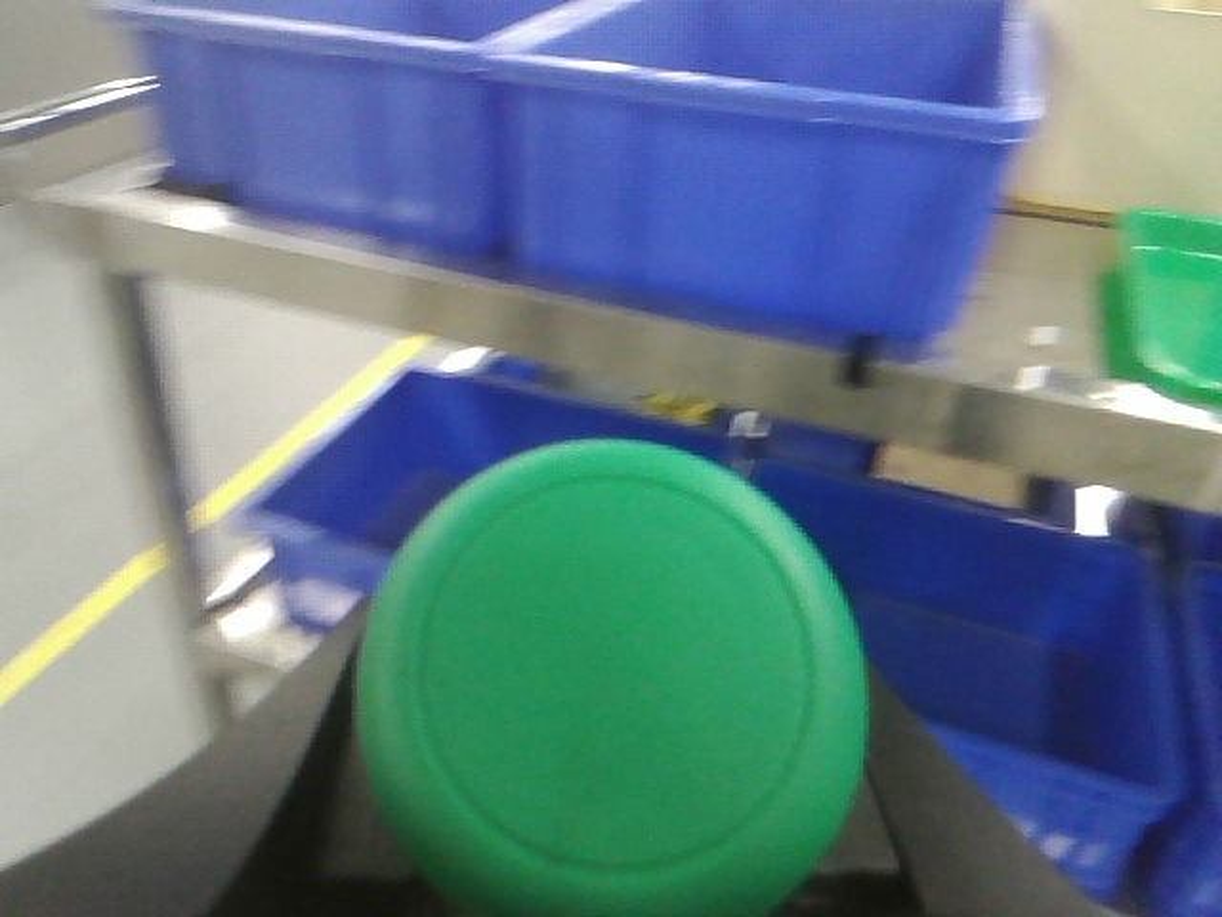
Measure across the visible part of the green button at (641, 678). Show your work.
True size ≈ 4.3 cm
Edge pixels: (358, 678), (865, 678)
Size in pixels = 865 - 358 = 507 px
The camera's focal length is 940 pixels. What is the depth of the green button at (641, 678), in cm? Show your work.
Distance from the camera = focal length · true size / size in pixels = 940 · 4.3 / 507 = 8.0 cm
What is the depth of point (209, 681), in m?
1.108
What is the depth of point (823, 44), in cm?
99.8
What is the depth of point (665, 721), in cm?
7.6
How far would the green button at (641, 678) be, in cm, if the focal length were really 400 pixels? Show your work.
Distance from the camera = focal length · true size / size in pixels = 400 · 4.3 / 507 = 3.4 cm
